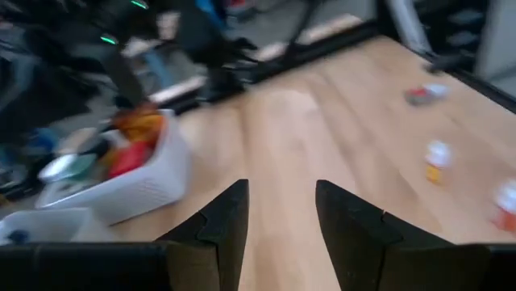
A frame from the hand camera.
(1) To slide the white perforated basket near x=149, y=187 away from the centre of the photo, which side of it should you push on, right or left?
A) right B) left
Solution: A)
(2) Were the photo reflected across its horizontal midline, where would the white cap near x=439, y=153 end up, right or left?
A) right B) left
Solution: A)
